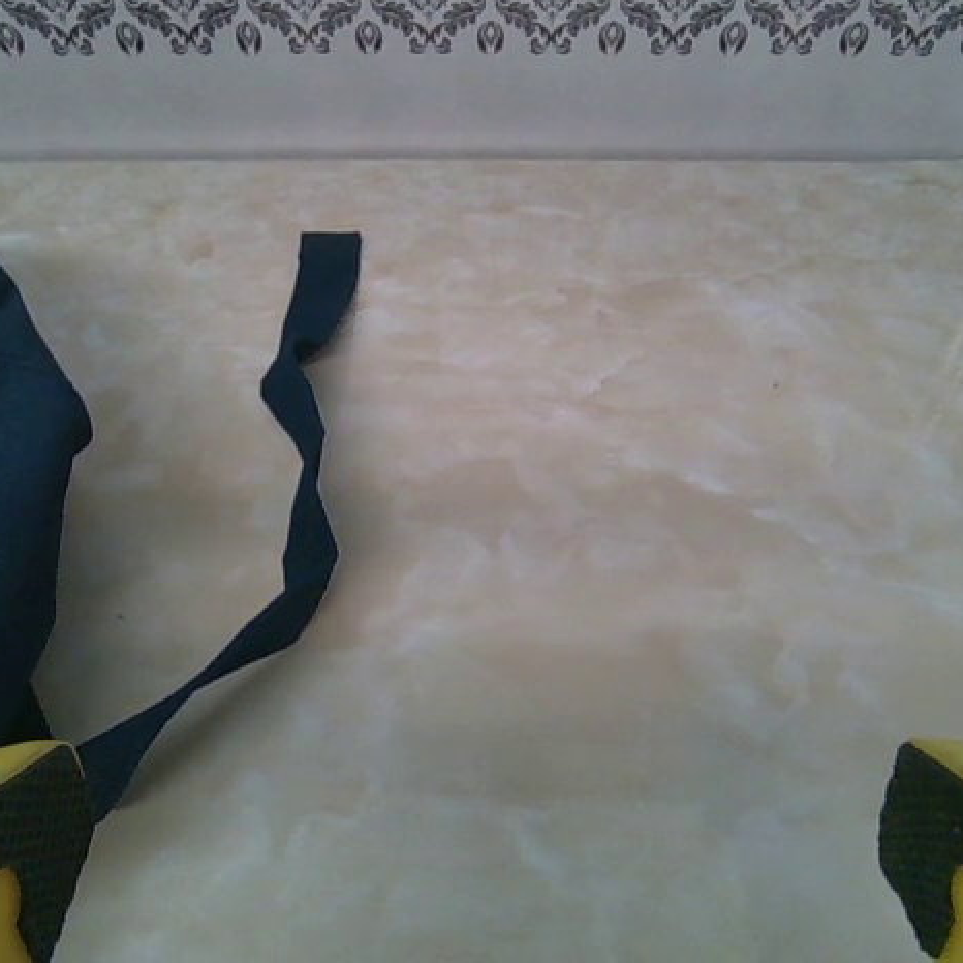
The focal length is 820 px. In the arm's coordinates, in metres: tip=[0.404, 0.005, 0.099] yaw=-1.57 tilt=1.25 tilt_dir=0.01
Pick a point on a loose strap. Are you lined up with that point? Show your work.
Loose strap: at (308, 488)
Spot straight below the gripper: below the picture
Offset right in the picture ≈ -0.054 m
Offset up in the picture ≈ 0.126 m
Picture right, in the arm's axes = (cos(yaw), sin(yaw)) = (cos(-1.57), sin(-1.57)) = (0.001, -1.000)
Picture up, in the arm's axes = (-sin(yaw), cos(yaw)) = (1.000, 0.001)
Move = offset right · picture right + offset up · picture up = -0.054 · (0.001, -1.000) + 0.126 · (1.000, 0.001) = (0.126, 0.054) m
Target = tip + move = (0.404, 0.005) + (0.126, 0.054) = (0.530, 0.059) m
Length of the move = √(0.126² + 0.054²) = 0.137 m
Lined up (within 0.02 m)? 0.137 ≥ 0.02, so no
